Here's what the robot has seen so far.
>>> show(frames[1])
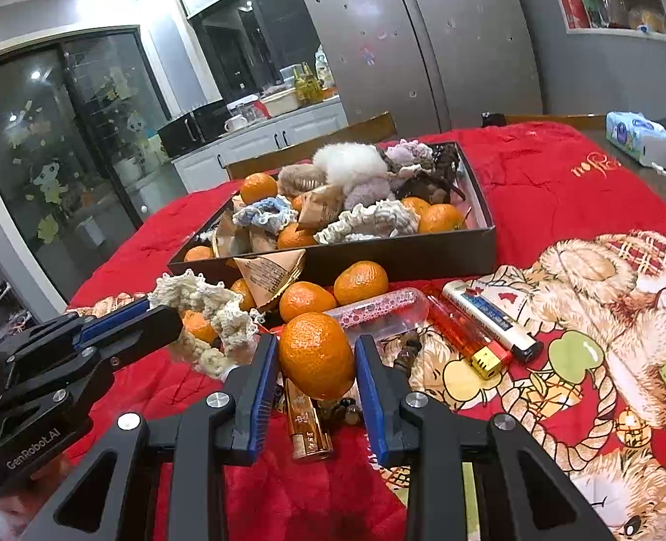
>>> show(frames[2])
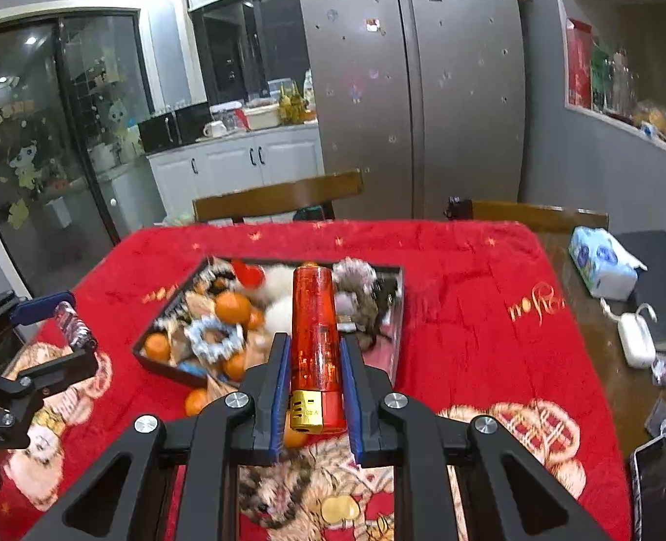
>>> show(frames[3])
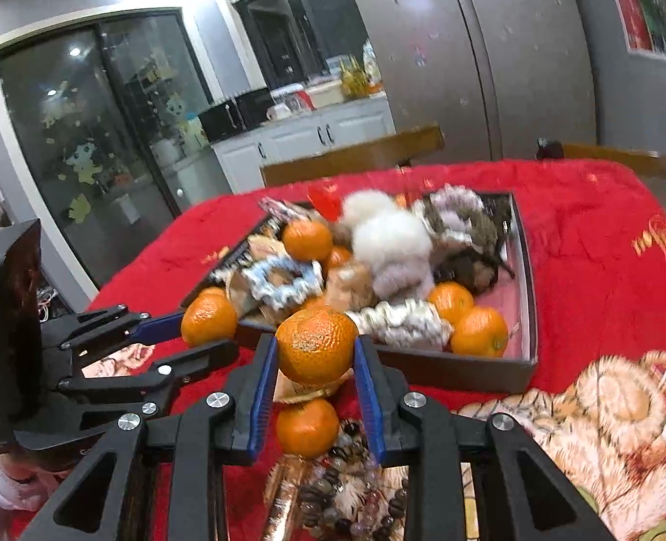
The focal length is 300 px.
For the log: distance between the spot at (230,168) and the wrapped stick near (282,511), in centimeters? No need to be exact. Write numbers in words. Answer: Two hundred twenty centimetres
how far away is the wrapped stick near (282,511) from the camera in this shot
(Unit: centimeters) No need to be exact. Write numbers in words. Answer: Thirteen centimetres
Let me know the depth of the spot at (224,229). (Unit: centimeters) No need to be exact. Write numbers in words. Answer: Fifty-one centimetres
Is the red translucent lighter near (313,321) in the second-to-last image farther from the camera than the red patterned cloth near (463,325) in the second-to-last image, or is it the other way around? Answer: The red patterned cloth
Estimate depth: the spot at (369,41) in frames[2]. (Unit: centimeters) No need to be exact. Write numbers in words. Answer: Ninety-one centimetres
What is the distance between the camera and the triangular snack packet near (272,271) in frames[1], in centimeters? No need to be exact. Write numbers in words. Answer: Twenty-one centimetres
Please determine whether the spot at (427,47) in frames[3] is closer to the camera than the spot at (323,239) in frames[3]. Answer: Nope
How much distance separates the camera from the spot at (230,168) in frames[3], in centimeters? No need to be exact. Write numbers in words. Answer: Two hundred one centimetres
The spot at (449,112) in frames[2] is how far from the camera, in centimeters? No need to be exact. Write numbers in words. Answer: One hundred two centimetres
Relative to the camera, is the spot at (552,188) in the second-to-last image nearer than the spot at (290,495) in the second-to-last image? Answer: Nope
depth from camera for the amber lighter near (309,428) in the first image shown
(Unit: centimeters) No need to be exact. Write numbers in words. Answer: Fourteen centimetres
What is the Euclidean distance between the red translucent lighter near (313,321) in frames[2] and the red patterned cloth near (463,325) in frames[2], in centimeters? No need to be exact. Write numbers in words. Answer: Twenty-eight centimetres
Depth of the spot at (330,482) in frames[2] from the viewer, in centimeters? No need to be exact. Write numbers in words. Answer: Twenty-two centimetres
